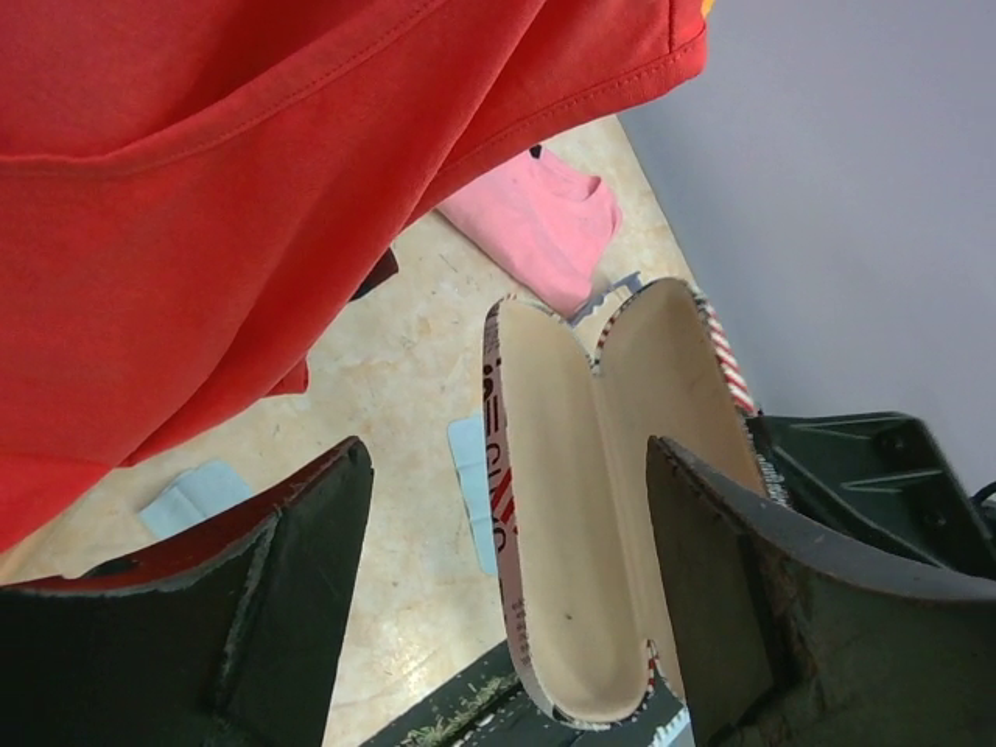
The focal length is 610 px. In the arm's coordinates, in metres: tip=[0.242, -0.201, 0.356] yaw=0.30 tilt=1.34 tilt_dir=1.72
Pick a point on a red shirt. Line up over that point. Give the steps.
Red shirt: at (215, 162)
Spot straight below the gripper: (250, 576)
Offset right in the image ≈ -0.078 m
Offset up in the image ≈ 0.080 m
Image right, in the arm's axes = (cos(yaw), sin(yaw)) = (cos(0.30), sin(0.30)) = (0.955, 0.296)
Image up, in the arm's axes = (-sin(yaw), cos(yaw)) = (-0.296, 0.955)
Move = offset right × image right + offset up × image up = -0.078 × (0.955, 0.296) + 0.080 × (-0.296, 0.955) = (-0.098, 0.053) m
Goal = tip + move = (0.242, -0.201) + (-0.098, 0.053) = (0.144, -0.148) m
Length of the move = √((-0.098)² + 0.053²) = 0.111 m
Already lined up (within 0.02 m)? 0.111 ≥ 0.02, so no
